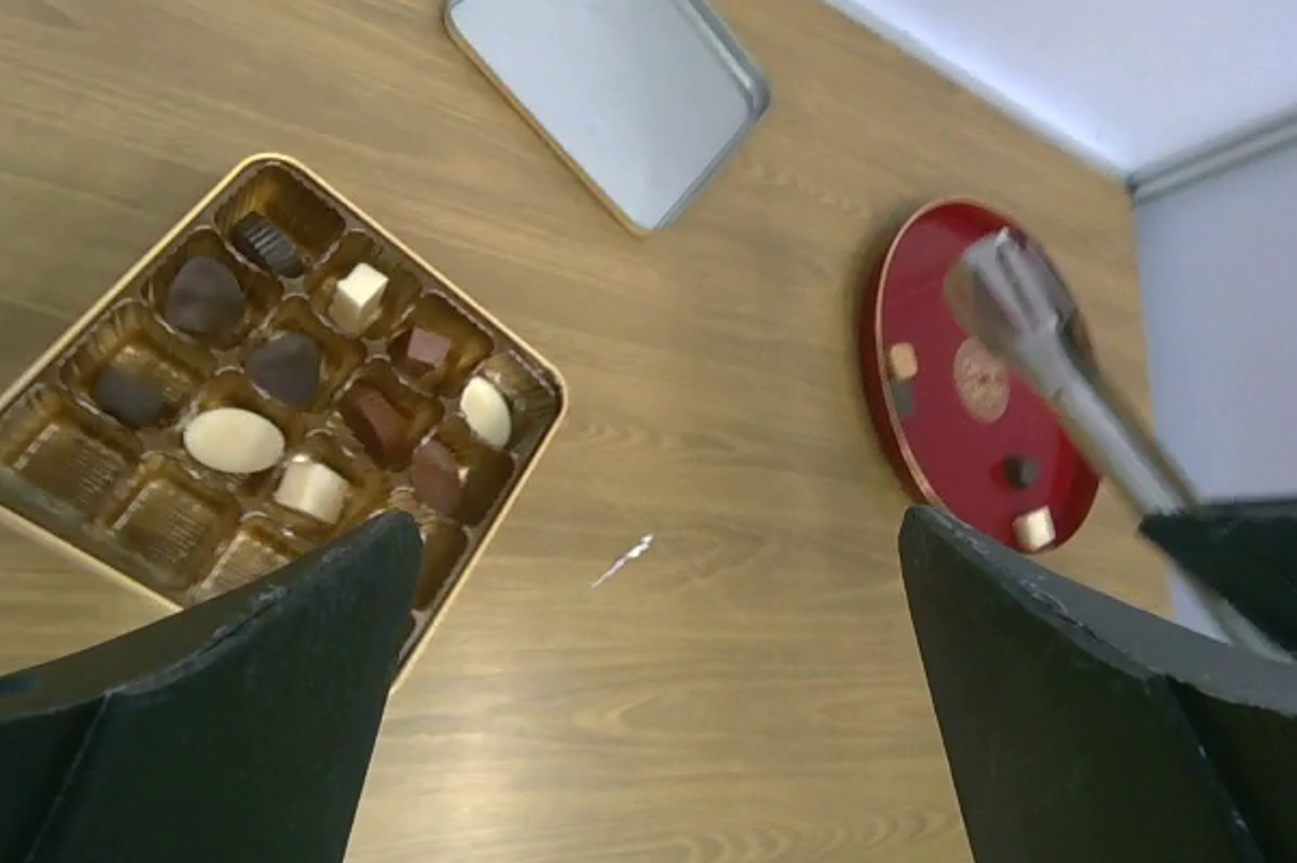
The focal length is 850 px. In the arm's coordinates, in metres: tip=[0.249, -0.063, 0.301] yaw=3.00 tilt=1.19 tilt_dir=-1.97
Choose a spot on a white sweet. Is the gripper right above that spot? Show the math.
White sweet: at (238, 441)
Spot straight below the gripper: (321, 590)
Error right in the picture ≈ -0.045 m
Error up in the picture ≈ 0.061 m
Picture right, in the arm's axes = (cos(yaw), sin(yaw)) = (cos(3.00), sin(3.00)) = (-0.990, 0.141)
Picture up, in the arm's axes = (-sin(yaw), cos(yaw)) = (-0.141, -0.990)
Move = error right × picture right + error up × picture up = -0.045 × (-0.990, 0.141) + 0.061 × (-0.141, -0.990) = (0.036, -0.067) m
Target = tip + move = (0.249, -0.063) + (0.036, -0.067) = (0.285, -0.130) m
Length of the move = √(0.036² + (-0.067)²) = 0.076 m
Lined up (within 0.02 m)? 0.076 ≥ 0.02, so no
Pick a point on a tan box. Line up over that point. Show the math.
Tan box: at (113, 492)
Spot straight below the gripper: (321, 590)
Error right in the picture ≈ -0.088 m
Error up in the picture ≈ 0.037 m
Picture right, in the arm's axes = (cos(yaw), sin(yaw)) = (cos(3.00), sin(3.00)) = (-0.990, 0.141)
Picture up, in the arm's axes = (-sin(yaw), cos(yaw)) = (-0.141, -0.990)
Move = error right × picture right + error up × picture up = -0.088 × (-0.990, 0.141) + 0.037 × (-0.141, -0.990) = (0.082, -0.049) m
Target = tip + move = (0.249, -0.063) + (0.082, -0.049) = (0.331, -0.112) m
Length of the move = √(0.082² + (-0.049)²) = 0.096 m
Already lined up (within 0.02 m)? 0.096 ≥ 0.02, so no
